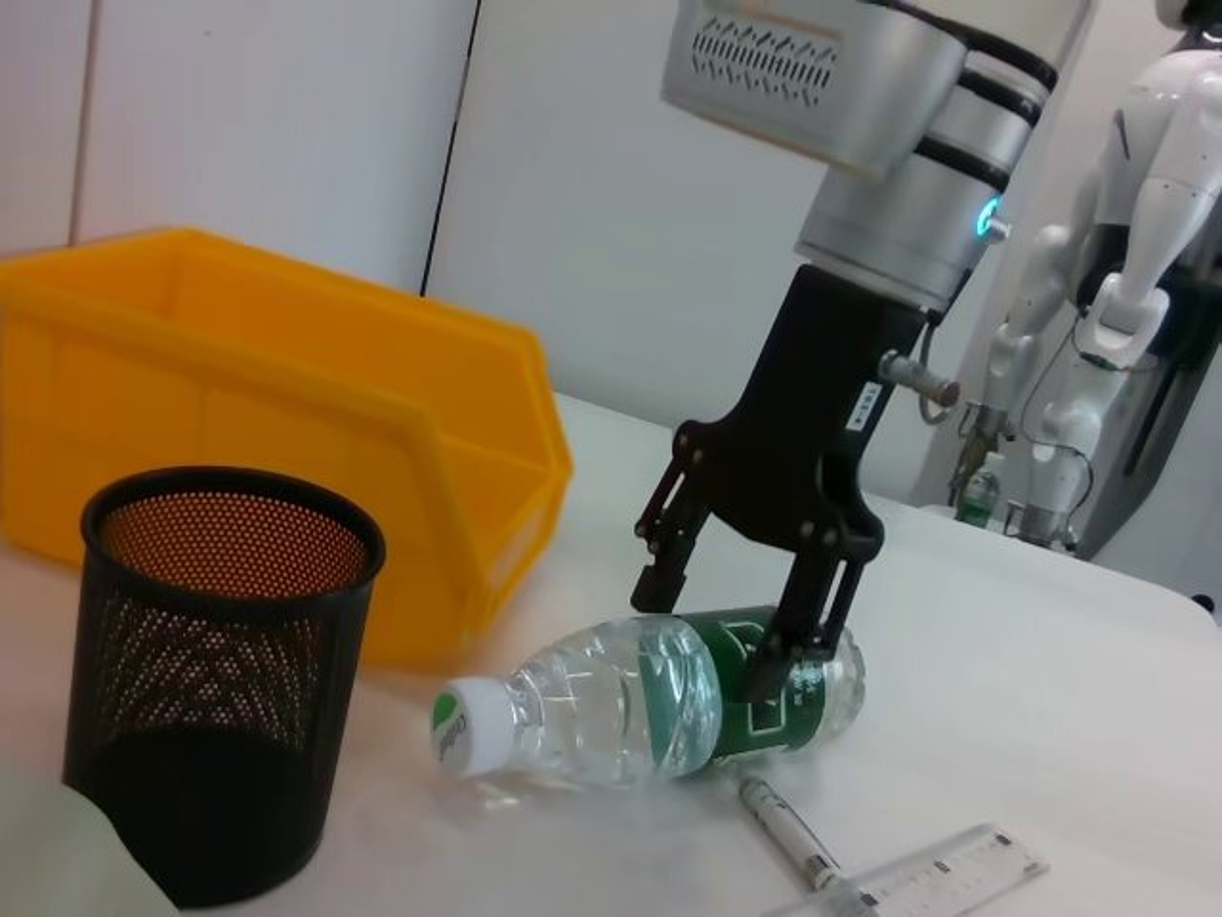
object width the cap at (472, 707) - 2.9 centimeters
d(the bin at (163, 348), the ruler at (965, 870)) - 35.7 centimeters
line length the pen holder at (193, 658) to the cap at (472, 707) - 10.6 centimeters
